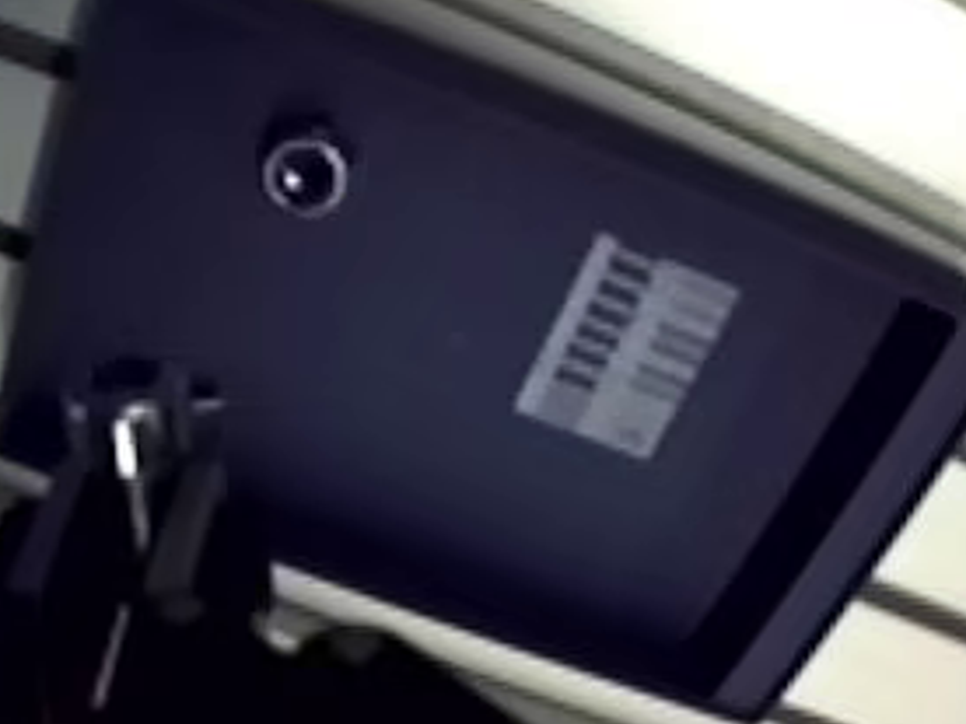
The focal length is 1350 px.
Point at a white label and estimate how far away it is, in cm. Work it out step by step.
Position in the image: (645, 316)
Edge pixels: (557, 316), (695, 383)
Apparent span = √((695 − 557)² + (383 − 316)²) = 153 px
Actual span ≈ 3.7 cm
Distance = focal length × actual span / apparent span = 1350 × 3.7 / 153 = 32.6 cm
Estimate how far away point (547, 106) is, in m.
0.276
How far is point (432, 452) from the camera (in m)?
0.331
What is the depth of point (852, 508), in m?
0.299
